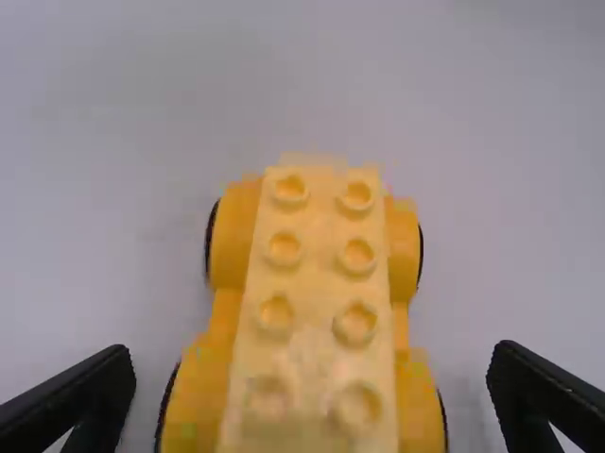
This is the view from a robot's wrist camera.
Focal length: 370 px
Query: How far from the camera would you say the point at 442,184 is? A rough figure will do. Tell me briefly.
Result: I'd say 0.16 m.
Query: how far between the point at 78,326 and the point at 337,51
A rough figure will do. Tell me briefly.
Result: I get 0.18 m.
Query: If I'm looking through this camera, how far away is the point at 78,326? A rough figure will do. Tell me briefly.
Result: It's roughly 0.11 m from the lens.
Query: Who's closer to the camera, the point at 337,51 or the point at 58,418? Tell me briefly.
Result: The point at 58,418 is closer.
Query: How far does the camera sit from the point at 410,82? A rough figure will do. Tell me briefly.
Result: The camera is 0.20 m from the point at 410,82.
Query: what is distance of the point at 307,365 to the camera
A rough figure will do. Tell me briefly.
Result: Around 0.07 m.
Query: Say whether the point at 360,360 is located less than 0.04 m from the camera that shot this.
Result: No.
